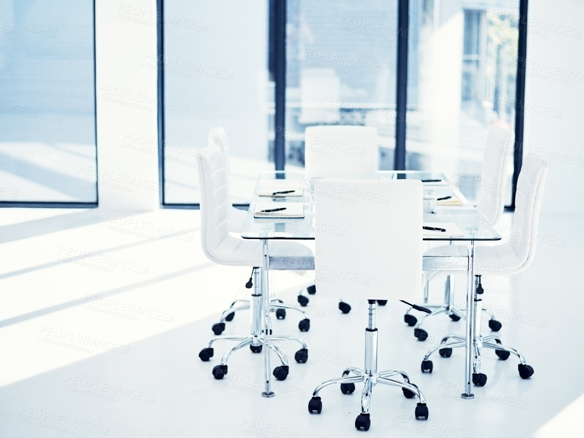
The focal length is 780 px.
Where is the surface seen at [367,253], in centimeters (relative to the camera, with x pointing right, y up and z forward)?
(32, -15, 330)

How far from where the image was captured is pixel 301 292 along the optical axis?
5.37 m

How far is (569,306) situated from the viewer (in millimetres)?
5093

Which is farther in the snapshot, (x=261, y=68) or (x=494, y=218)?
(x=261, y=68)

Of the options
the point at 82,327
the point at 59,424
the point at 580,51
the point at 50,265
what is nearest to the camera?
the point at 59,424

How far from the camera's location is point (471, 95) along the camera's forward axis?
8136 mm

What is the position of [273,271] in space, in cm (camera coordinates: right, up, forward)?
(-14, -39, 587)

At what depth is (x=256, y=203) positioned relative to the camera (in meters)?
4.25

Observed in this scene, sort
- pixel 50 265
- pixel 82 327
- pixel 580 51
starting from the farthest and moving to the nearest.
1. pixel 580 51
2. pixel 50 265
3. pixel 82 327

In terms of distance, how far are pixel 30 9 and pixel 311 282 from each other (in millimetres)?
4583

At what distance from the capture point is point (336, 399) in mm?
3726

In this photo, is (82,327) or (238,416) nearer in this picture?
(238,416)

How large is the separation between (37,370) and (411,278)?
2050 mm

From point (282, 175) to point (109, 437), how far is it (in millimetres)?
2713

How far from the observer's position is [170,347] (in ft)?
14.5

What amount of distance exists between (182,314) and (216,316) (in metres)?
0.23

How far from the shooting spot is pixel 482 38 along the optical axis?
8055mm

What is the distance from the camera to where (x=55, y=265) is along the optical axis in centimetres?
613

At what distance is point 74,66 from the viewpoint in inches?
324

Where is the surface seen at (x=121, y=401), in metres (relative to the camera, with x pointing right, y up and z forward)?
(-0.80, -0.86, 3.70)

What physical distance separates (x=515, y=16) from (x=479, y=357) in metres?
5.15

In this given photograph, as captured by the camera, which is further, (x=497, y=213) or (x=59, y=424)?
(x=497, y=213)

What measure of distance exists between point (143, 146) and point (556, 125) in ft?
13.9
